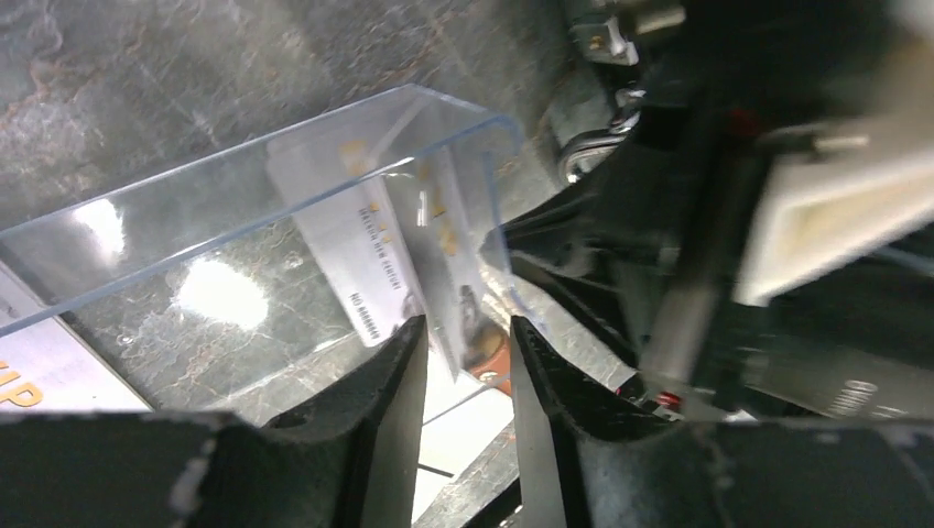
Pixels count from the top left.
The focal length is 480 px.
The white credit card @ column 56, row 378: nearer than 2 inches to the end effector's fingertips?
No
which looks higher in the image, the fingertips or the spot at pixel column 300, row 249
The spot at pixel column 300, row 249
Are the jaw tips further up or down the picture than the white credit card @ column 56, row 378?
Up
